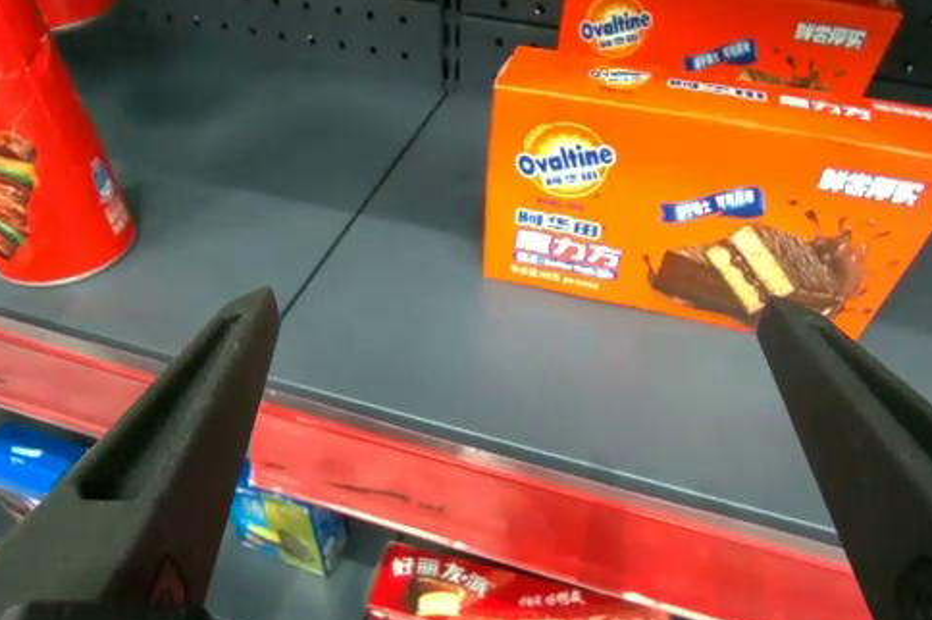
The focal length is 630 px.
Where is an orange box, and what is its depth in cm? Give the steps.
Position in the image: (711, 187)
Edges: (489, 166), (931, 232)
Size in pixels = √((931 − 489)² + (232 − 166)²) = 447 px
True size ≈ 17.3 cm
Depth = focal length × true size ÷ size in pixels = 630 × 17.3 ÷ 447 = 24.4 cm
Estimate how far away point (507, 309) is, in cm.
29.9
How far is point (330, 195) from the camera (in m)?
0.358
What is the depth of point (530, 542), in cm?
24.9
